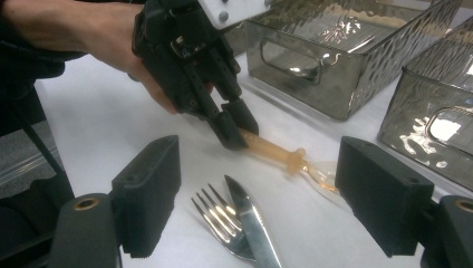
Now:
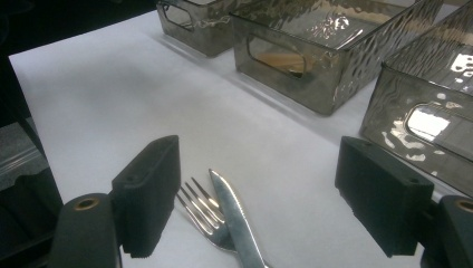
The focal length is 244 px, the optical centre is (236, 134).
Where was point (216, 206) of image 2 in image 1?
[234, 213]
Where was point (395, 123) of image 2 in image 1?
[414, 128]
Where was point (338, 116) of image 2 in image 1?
[354, 121]
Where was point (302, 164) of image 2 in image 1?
[319, 170]
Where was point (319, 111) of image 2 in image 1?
[335, 116]
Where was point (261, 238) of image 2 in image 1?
[280, 246]
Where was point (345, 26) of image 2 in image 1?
[356, 30]
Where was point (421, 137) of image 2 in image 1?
[443, 143]
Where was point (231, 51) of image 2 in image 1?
[243, 56]
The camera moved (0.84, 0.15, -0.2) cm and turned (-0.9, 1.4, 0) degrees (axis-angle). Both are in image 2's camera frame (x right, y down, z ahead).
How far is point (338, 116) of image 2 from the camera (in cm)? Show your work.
Match in image 1: (354, 121)
Lens distortion: small
With the camera's turn undone = (354, 121) rotated by (0.9, -1.4, 0) degrees = (347, 117)
Shift in x = 347 - 338 = 9 px, too small to triangulate
Estimated depth: about 25.8 cm
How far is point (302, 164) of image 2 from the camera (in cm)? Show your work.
Match in image 1: (319, 170)
Lens distortion: small
With the camera's turn undone = (319, 170) rotated by (0.9, -1.4, 0) degrees = (312, 166)
Shift in x = 312 - 302 = 10 px
Pixels from centre = 312 - 236 = 76 px
Depth = (focal length * move right - pixels from centre * move ahead) / shift = (244 * 0.84 - 76 * (-0.2)) / 10 = (204.96 - (-15.2)) / 10 = 220.16 / 10 = 22.0 cm
